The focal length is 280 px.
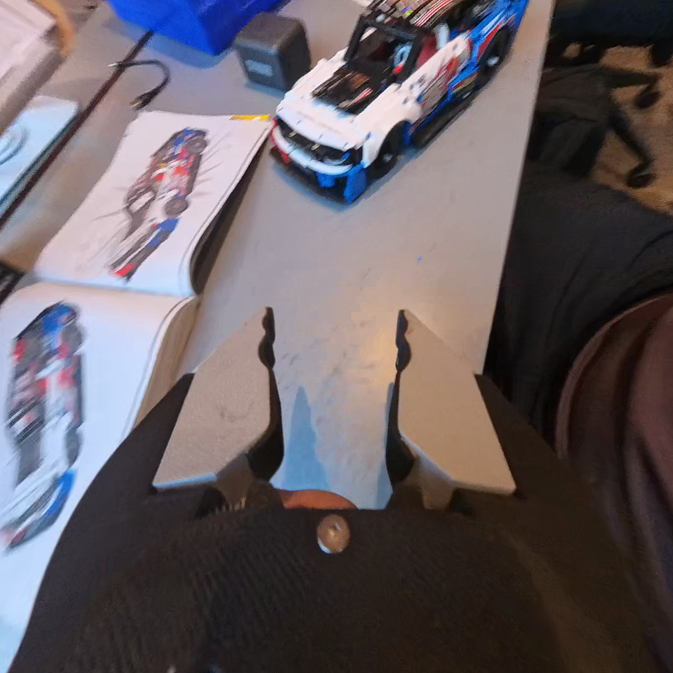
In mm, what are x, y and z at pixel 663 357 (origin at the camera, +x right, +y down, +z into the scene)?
(249, 16, 215)

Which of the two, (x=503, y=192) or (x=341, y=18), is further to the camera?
(x=341, y=18)

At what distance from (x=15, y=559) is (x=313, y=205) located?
0.382 m

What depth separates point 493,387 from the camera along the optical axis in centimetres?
8.6

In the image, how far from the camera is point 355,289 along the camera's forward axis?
0.842 ft

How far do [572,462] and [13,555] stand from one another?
1.485ft

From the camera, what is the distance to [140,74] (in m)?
0.430

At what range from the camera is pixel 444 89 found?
280 millimetres

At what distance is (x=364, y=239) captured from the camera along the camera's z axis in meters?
0.272

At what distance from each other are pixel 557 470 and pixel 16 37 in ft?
2.067

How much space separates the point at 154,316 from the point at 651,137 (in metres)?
1.675

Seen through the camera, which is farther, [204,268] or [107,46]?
[107,46]

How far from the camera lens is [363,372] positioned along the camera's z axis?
23.0cm

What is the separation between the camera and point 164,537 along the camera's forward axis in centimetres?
5.2

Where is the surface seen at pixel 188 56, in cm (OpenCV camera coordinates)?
(-22.3, -42.1, 42.5)

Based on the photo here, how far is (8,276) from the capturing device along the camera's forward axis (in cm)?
31.4

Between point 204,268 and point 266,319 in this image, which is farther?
point 204,268
